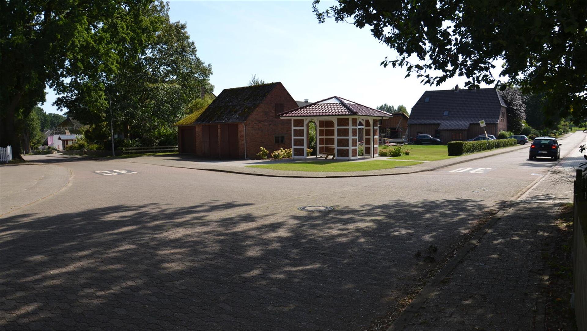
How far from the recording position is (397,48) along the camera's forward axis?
8.03m

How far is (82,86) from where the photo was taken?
32.7 m

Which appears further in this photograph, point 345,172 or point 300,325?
point 345,172

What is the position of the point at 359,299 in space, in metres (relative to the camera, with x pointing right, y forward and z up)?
(0.79, 5.02, -1.60)

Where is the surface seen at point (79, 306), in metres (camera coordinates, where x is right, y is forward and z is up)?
(-2.41, 4.75, -1.59)

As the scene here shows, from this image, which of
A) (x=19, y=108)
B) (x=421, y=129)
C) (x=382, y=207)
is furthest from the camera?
(x=421, y=129)

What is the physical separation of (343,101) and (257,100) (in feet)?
25.2

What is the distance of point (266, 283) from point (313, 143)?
3062cm

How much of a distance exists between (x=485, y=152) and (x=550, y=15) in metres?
34.3

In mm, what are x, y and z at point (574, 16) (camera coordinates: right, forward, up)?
(3782, 5664, 1999)

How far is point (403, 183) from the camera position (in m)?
16.4

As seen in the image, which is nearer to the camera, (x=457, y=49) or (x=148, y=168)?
(x=457, y=49)

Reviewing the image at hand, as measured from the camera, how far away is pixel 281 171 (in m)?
22.0

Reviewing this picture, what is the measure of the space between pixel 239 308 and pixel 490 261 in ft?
12.6

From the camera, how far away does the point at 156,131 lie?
4581 cm

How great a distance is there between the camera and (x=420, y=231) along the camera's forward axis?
8.38m

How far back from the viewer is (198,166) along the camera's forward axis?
26578 mm

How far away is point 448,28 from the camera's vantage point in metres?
8.05

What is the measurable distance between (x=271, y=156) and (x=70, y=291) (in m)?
29.3

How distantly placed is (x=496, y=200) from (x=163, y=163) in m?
23.3

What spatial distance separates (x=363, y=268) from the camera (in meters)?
6.12

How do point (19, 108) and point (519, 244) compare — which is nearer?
point (519, 244)

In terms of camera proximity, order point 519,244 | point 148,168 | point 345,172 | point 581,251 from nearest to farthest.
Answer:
point 581,251 → point 519,244 → point 345,172 → point 148,168
